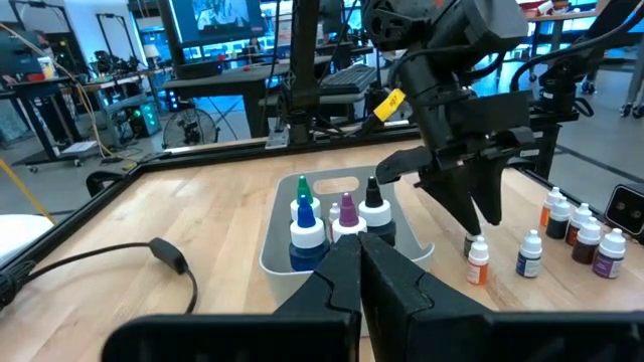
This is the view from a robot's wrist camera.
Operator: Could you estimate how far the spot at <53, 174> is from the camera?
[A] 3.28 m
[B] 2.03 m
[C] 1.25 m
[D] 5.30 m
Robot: A
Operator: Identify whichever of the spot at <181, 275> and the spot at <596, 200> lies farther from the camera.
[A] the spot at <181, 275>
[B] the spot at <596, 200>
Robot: B
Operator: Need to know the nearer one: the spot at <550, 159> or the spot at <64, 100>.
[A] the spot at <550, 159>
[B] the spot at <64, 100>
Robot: A
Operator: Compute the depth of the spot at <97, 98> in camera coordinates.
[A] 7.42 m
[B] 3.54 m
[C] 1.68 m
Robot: B
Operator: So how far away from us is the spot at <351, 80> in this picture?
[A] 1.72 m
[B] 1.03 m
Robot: B
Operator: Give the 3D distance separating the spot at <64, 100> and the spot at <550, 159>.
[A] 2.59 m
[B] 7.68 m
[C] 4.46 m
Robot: C
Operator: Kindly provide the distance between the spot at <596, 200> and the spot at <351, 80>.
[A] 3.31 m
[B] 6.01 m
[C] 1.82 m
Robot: C
